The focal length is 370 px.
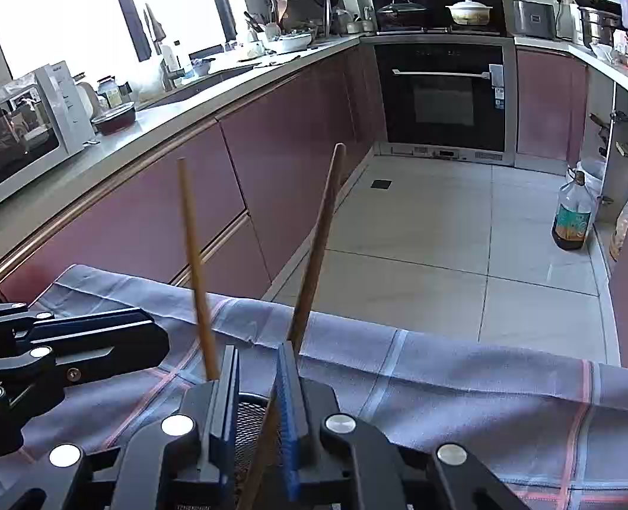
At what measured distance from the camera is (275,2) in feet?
6.136

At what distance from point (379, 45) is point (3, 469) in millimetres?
2301

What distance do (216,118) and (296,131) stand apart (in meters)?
0.495

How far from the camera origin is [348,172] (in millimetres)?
1981

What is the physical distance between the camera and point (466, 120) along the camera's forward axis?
194.5 cm

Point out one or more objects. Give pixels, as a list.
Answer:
- oil bottle (570, 218)

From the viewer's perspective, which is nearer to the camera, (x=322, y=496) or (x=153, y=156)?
(x=322, y=496)

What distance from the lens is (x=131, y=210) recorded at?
73.0 cm

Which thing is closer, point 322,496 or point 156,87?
point 322,496

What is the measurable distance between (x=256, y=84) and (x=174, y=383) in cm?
104.4

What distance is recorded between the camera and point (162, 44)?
48.74 inches

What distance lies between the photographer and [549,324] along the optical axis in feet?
3.577

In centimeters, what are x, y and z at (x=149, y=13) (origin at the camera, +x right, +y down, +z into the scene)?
(-56.0, -90.6, 102.4)

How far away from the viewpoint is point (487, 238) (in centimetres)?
151.0

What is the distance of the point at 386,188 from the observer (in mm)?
1967

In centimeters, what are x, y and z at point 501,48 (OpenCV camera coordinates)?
(107.0, -110.8, 155.9)

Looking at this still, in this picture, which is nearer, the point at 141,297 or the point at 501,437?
the point at 501,437

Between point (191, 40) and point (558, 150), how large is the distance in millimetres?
2203
